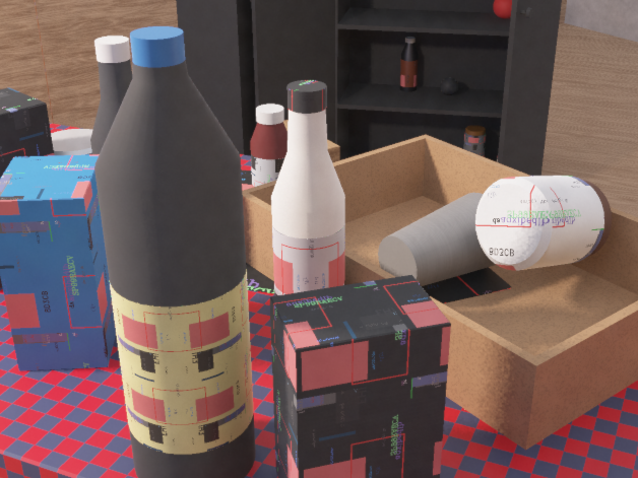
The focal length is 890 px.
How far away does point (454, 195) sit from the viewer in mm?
1007

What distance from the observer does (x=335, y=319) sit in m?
0.544

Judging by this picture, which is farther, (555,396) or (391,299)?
(555,396)

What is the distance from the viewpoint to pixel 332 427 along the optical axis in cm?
54.9

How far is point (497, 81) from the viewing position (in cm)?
286.0

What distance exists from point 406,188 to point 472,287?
20.7 cm

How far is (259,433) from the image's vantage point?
0.673m

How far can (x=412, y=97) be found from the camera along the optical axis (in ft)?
9.214

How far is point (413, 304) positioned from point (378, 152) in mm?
443

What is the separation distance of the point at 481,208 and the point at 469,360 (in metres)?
0.182

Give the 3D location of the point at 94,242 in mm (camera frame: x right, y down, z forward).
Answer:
(-180, 2, 716)

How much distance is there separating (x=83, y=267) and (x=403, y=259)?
28.5cm

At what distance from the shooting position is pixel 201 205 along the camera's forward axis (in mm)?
518

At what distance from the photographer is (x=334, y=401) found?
54.1cm

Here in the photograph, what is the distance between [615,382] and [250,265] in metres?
0.376

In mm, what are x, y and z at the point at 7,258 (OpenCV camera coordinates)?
(-243, 15, 698)

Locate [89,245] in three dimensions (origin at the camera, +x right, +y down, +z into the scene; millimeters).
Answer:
(-179, 5, 698)

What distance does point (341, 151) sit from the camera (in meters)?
2.921

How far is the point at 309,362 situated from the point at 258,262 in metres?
0.378
